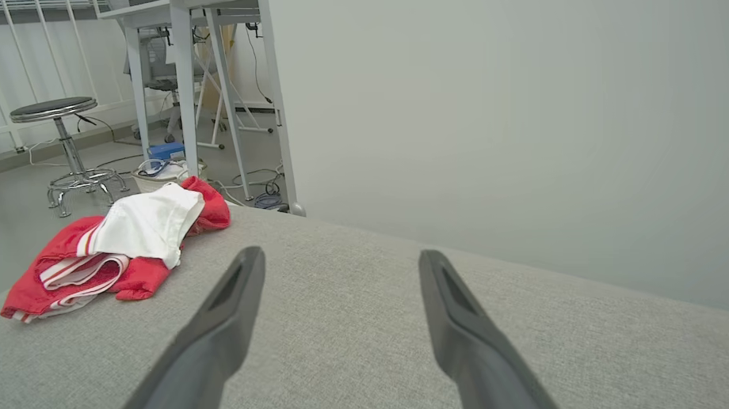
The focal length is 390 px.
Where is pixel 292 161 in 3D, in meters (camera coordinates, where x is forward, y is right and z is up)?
(0.848, -0.158, 0.093)

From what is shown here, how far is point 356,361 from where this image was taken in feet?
0.93

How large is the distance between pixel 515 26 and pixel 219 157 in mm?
1995

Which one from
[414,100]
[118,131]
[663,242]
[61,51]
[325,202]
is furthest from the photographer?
[118,131]

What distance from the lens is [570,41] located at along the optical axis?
0.50 metres

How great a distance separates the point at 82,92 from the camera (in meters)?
2.63

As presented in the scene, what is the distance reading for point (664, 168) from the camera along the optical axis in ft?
1.65

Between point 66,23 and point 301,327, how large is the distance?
3237 mm

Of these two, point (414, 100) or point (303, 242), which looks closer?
point (303, 242)

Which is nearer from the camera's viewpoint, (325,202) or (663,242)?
(663,242)

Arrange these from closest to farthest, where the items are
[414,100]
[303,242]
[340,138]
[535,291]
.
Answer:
[535,291]
[303,242]
[414,100]
[340,138]

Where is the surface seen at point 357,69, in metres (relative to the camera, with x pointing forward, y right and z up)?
(0.671, -0.013, 0.229)

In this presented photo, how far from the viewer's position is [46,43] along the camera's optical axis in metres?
2.41

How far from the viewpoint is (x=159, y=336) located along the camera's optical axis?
12.53 inches

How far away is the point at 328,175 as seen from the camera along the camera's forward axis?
2.634 feet

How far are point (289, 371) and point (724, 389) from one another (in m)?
0.29

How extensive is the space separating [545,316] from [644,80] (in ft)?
1.09

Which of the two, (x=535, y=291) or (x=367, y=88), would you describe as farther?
(x=367, y=88)

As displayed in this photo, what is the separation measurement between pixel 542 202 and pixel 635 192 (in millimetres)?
112

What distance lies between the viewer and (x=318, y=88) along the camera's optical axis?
733mm

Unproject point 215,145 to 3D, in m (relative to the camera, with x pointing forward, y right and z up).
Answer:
(2.361, -0.930, 0.370)

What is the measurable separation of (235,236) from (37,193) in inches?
85.98

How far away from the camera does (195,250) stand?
0.46 meters
